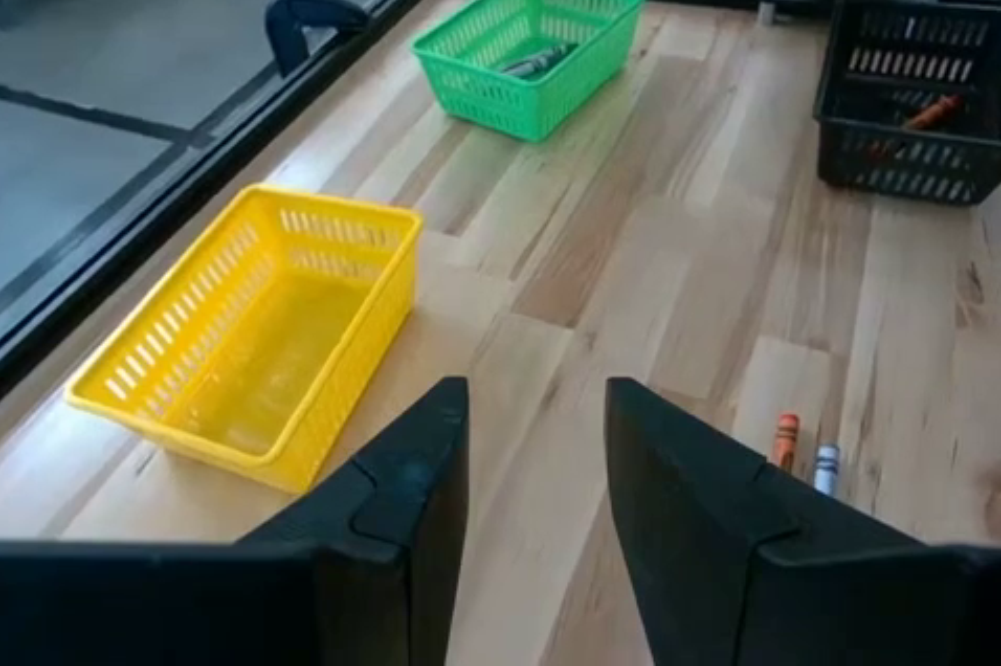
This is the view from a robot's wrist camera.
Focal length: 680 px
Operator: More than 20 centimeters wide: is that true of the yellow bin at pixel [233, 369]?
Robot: No
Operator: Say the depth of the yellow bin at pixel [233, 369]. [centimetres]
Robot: Around 36.4 centimeters.
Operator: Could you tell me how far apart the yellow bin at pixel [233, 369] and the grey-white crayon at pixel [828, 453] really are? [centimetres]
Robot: The distance is about 29.3 centimeters.
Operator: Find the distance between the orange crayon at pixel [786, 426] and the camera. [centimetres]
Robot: Depth: 30.4 centimeters.
